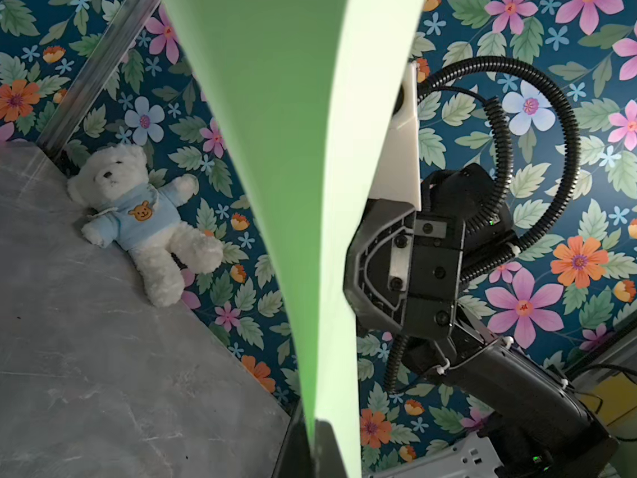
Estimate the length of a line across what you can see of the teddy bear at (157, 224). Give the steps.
Physical span ≈ 30.0 cm
Endpoints: (89, 158), (207, 272)
Span in the image = sqrt((207 - 89)^2 + (272 - 158)^2) = 164 px
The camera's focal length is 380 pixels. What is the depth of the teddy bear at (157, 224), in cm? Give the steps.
Depth = focal length * physical span / span in the image = 380 * 30.0 / 164 = 69.5 cm
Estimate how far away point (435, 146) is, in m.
0.666
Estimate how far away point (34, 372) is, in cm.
46.7
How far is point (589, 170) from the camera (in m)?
0.627
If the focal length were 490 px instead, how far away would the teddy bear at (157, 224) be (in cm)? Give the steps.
Depth = focal length * physical span / span in the image = 490 * 30.0 / 164 = 89.6 cm
